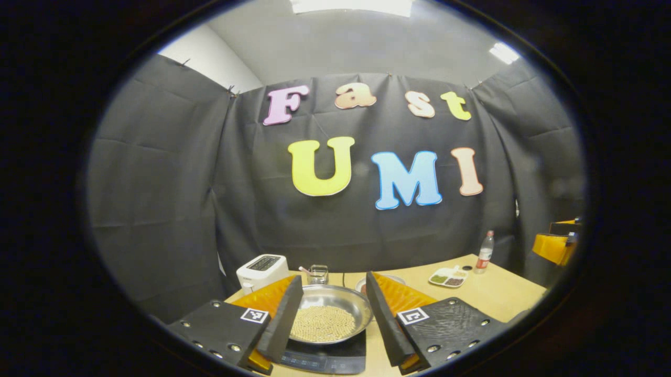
Q: Estimate depth: the steel pot at pixel (327,314).
A: 0.390 metres
Q: Need depth of the white toaster at pixel (262,269) from the camera.
A: 0.510 metres
Q: In terms of distance from the camera, does the surface at (250,107) exceed the surface at (386,310)? Return a boolean.
A: true
Q: So how far away from us is the surface at (399,87) in this picture?
A: 0.890 metres
Q: How far back from the lens is the surface at (307,305)?
A: 0.437 metres
Q: What is the depth value of the surface at (451,171)?
A: 0.808 metres
Q: The white toaster at pixel (262,269) is how far from the steel pot at pixel (327,314)?
A: 0.294 metres
